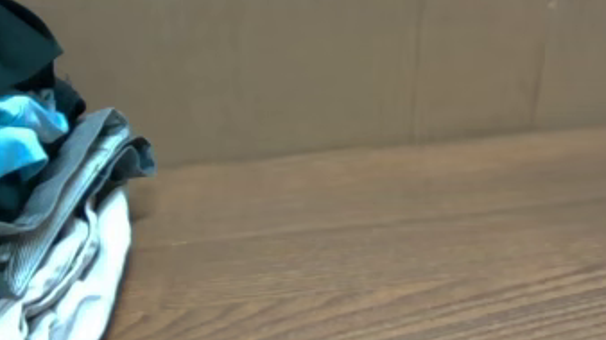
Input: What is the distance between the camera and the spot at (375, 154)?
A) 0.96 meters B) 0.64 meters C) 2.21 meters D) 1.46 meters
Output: B) 0.64 meters
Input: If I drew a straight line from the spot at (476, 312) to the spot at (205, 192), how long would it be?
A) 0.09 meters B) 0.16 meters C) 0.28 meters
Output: C) 0.28 meters
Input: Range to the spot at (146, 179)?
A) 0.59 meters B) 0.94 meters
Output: A) 0.59 meters
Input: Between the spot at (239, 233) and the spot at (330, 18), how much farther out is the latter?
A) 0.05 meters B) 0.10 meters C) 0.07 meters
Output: B) 0.10 meters
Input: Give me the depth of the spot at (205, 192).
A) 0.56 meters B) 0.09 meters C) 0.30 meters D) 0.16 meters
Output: A) 0.56 meters
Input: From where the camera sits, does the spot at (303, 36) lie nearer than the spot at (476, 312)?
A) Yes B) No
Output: B) No
